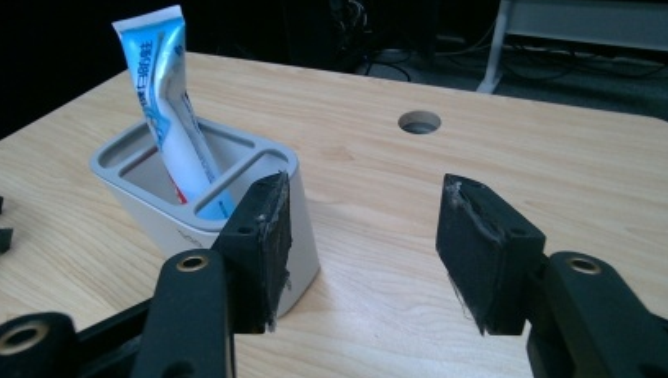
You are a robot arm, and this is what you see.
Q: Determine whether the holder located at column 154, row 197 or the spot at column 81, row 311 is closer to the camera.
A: holder located at column 154, row 197
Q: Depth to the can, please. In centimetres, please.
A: not in frame
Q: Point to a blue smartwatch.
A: not in this picture
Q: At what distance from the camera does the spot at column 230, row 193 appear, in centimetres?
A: 21.8
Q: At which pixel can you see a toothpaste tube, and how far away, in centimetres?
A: column 166, row 99, 22.1 cm
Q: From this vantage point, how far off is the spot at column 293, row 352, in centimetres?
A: 24.8
